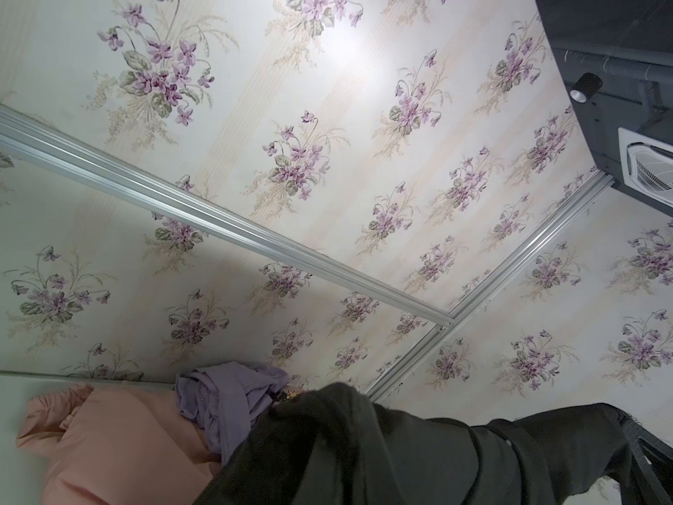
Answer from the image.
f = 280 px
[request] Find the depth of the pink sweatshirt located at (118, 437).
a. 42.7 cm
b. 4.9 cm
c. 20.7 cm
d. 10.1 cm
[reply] a.
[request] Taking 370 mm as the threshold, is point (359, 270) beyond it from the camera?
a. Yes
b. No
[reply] a.
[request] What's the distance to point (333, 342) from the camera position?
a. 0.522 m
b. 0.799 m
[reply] b.
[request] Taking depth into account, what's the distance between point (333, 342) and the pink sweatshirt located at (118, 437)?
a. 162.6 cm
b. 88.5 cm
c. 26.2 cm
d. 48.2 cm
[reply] d.
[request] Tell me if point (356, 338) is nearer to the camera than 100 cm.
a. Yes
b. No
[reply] a.
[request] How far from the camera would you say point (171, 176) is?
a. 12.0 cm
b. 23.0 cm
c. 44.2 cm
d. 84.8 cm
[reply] c.
